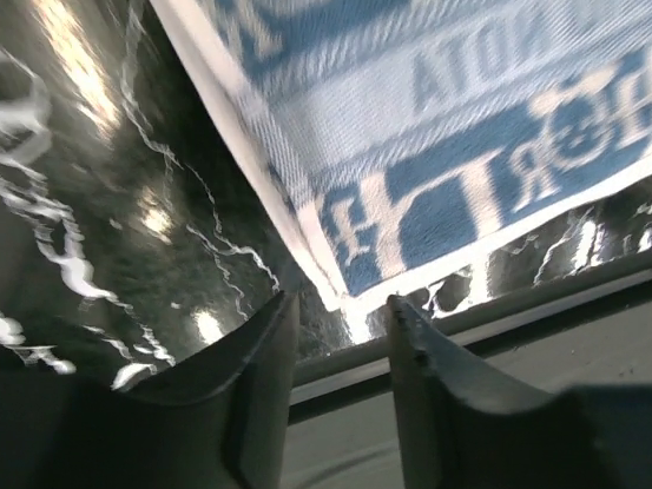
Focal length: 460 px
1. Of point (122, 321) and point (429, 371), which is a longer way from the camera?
point (122, 321)
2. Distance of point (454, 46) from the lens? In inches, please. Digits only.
5.6
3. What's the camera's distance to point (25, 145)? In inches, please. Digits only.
5.2
